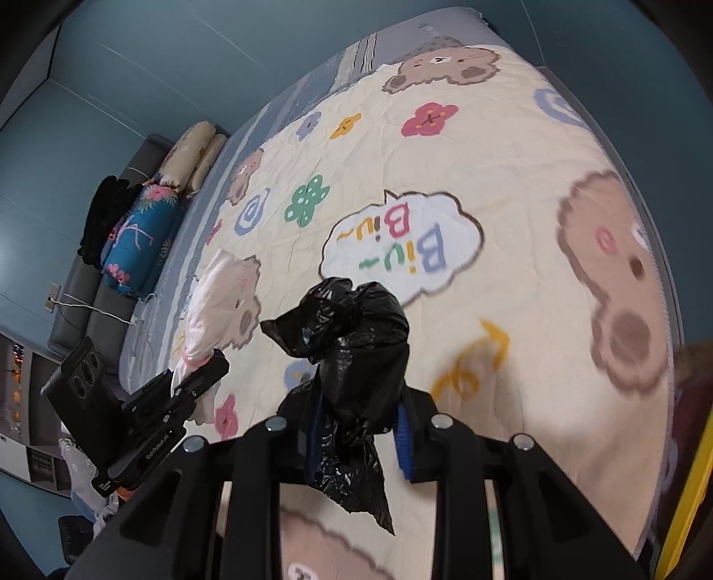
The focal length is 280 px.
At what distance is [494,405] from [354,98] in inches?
22.19

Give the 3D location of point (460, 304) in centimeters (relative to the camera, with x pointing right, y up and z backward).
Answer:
(8.4, 0.0, -21.1)

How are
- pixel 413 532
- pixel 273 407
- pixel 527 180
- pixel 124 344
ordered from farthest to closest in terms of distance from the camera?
pixel 124 344, pixel 273 407, pixel 527 180, pixel 413 532

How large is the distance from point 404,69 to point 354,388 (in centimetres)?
55.8

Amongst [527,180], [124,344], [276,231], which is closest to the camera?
[527,180]

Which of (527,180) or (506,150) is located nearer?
(527,180)

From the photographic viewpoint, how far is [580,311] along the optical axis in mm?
144

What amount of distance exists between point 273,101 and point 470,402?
1.78 meters

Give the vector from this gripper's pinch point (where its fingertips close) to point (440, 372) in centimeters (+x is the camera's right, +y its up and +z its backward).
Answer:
(6.4, -1.7, -7.2)

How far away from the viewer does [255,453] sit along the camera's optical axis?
6.6 cm

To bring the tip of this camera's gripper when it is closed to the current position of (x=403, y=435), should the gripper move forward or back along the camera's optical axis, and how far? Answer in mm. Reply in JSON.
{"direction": "back", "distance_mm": 47}

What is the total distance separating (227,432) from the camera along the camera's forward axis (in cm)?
34.1

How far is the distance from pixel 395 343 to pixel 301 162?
0.48 metres

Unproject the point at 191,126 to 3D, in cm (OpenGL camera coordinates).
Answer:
(-126.4, 135.9, -148.7)

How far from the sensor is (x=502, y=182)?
21.5 centimetres

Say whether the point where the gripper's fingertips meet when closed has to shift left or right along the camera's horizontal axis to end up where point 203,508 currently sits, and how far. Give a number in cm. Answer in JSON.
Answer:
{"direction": "left", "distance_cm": 4.4}

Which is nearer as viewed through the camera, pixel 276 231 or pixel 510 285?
pixel 510 285

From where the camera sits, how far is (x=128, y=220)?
1046 millimetres

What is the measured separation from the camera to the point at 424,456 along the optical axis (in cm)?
6.7

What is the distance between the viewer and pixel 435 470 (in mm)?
63

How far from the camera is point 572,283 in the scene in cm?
15.3

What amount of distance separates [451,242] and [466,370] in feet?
0.38

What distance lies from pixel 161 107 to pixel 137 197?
90.6cm

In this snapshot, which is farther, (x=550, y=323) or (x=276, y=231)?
(x=276, y=231)

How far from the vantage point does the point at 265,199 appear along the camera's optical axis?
51.5 centimetres

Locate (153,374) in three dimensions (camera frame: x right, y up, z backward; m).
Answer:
(-0.760, -0.264, -0.790)

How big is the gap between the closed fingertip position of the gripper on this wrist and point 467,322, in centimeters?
11.4
